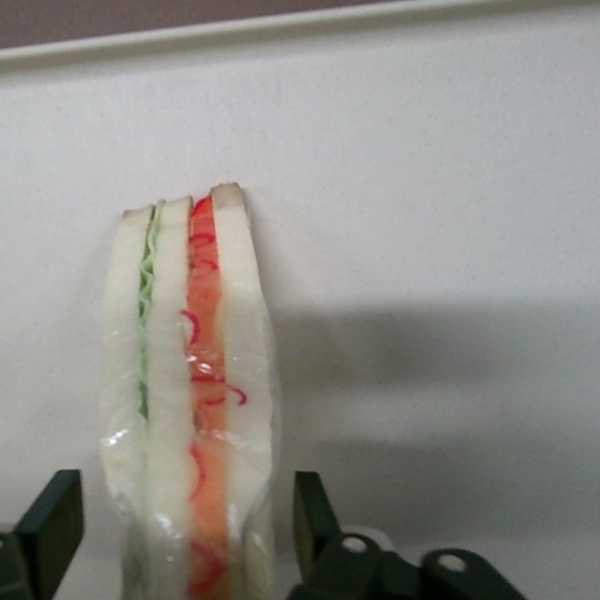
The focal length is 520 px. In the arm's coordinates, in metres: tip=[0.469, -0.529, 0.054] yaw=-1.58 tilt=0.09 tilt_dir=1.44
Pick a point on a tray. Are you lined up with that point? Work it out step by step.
Tray: at (440, 158)
Going straight down, the gripper lands at: (191, 490)
Offset right in the picture ≈ 0.086 m
Offset up in the picture ≈ 0.107 m
Picture right, in the arm's axes = (cos(yaw), sin(yaw)) = (cos(-1.58), sin(-1.58)) = (-0.009, -1.000)
Picture up, in the arm's axes = (-sin(yaw), cos(yaw)) = (1.000, -0.009)
Move = offset right × picture right + offset up × picture up = 0.086 × (-0.009, -1.000) + 0.107 × (1.000, -0.009) = (0.106, -0.087) m
New position = tip + move = (0.469, -0.529) + (0.106, -0.087) = (0.575, -0.616) m
Length of the move = √(0.106² + (-0.087)²) = 0.137 m
Lined up (within 0.02 m)? 0.137 ≥ 0.02, so no
